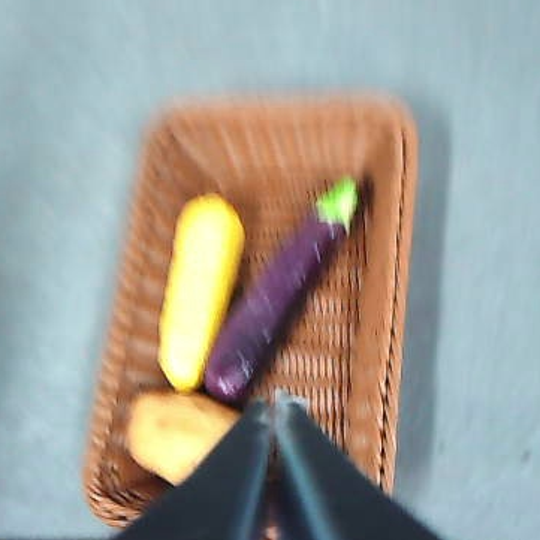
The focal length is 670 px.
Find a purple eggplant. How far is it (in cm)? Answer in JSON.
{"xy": [277, 295], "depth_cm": 44.7}
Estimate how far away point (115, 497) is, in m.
0.423
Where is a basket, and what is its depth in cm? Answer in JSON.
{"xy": [401, 258], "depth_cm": 42.3}
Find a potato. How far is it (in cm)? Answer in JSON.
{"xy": [172, 436], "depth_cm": 41.3}
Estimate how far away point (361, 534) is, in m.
0.081
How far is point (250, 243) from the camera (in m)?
0.506
